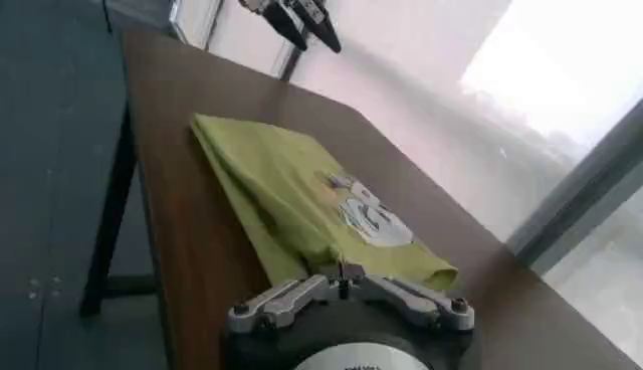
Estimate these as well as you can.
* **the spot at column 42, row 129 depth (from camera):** 1420 millimetres.
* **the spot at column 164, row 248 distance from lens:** 223 millimetres.
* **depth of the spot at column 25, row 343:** 771 millimetres.
